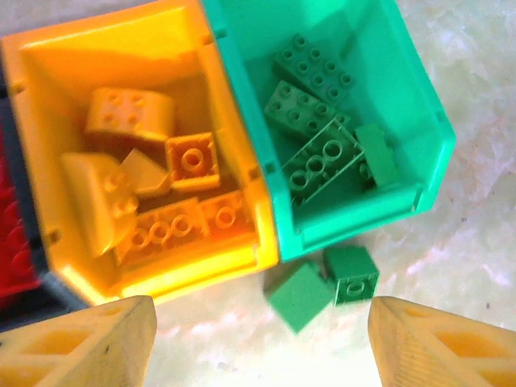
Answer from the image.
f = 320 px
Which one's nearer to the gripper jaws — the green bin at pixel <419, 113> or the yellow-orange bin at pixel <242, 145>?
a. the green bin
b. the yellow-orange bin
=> b
